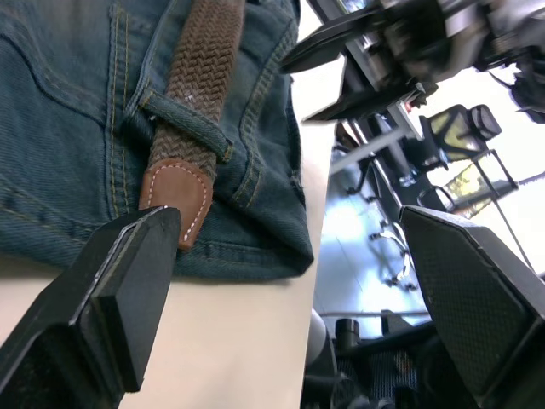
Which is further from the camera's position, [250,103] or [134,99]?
[250,103]

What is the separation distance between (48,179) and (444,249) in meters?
0.133

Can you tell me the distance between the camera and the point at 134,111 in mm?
160

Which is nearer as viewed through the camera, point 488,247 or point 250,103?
point 488,247

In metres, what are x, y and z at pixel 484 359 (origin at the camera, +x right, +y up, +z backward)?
(0.042, -0.031, -0.065)

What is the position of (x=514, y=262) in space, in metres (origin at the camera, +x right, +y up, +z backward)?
(0.048, -0.012, -0.065)

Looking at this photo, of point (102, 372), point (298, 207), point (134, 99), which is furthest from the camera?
point (298, 207)

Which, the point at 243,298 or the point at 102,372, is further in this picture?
the point at 243,298

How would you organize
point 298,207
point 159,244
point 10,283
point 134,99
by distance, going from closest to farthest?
point 159,244 < point 10,283 < point 134,99 < point 298,207

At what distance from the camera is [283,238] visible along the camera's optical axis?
0.696 feet

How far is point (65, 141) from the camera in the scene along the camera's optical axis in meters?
0.137

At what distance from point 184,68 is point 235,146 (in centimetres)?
5.3

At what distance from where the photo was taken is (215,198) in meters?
0.193

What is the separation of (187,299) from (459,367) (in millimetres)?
118

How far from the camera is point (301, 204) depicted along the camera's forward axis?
0.790ft

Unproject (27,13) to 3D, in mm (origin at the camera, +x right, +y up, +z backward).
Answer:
(-107, 83, -145)

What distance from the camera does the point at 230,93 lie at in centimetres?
22.9

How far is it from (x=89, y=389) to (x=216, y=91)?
0.170 meters

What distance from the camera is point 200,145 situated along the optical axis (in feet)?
0.576

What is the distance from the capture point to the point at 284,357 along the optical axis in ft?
0.605

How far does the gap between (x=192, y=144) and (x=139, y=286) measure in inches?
4.51

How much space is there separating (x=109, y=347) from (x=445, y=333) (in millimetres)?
73

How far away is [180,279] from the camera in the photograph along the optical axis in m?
0.160
